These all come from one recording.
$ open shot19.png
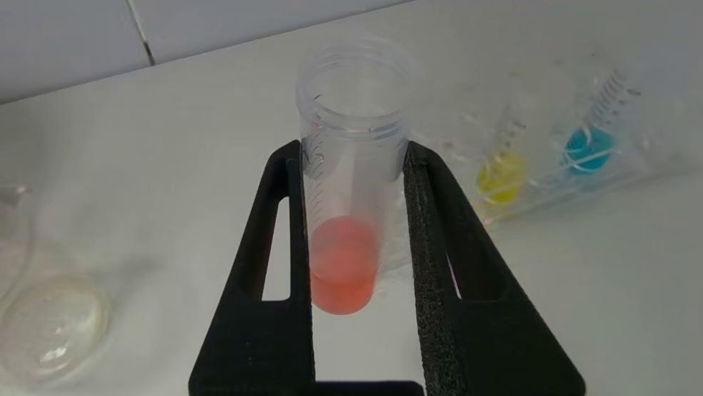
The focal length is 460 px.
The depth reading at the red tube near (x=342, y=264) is 147mm.
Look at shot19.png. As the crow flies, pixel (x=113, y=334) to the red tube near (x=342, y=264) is 219mm.
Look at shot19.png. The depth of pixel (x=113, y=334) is 291mm.
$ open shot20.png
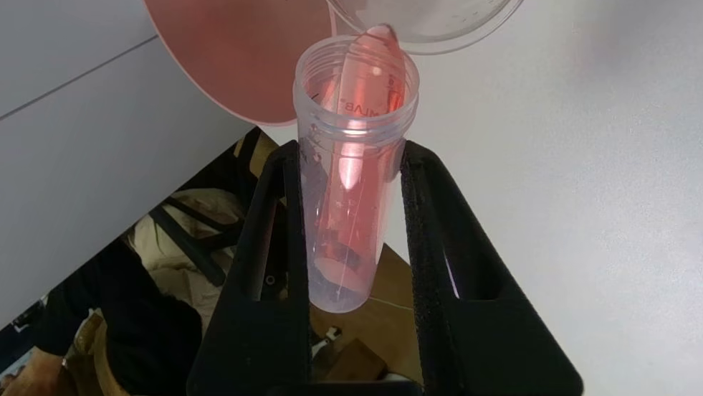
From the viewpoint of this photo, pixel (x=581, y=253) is 307mm away.
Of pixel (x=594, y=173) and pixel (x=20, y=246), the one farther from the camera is pixel (x=20, y=246).
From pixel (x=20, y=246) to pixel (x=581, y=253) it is 562mm.
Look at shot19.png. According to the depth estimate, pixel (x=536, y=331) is 76mm from the camera.
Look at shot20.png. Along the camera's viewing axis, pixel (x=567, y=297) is 339mm out.
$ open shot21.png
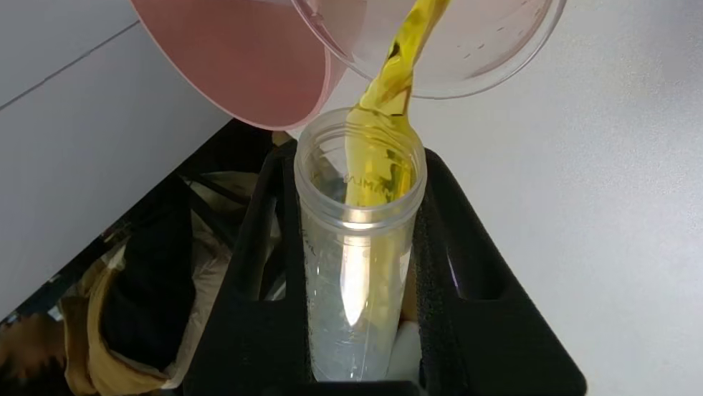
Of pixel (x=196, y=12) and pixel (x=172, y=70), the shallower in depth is pixel (x=196, y=12).
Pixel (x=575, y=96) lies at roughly 227mm from the camera.
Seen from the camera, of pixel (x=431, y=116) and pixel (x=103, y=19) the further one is pixel (x=103, y=19).
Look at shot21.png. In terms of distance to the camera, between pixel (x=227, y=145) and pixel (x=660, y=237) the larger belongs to pixel (x=227, y=145).
